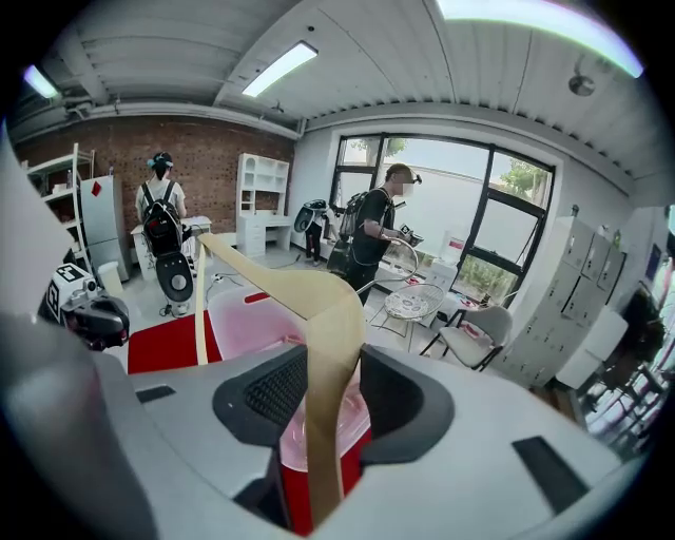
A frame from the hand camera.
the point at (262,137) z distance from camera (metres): 2.7
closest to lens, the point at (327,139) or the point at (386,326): point at (386,326)
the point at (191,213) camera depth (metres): 2.4
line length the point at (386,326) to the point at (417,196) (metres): 2.1
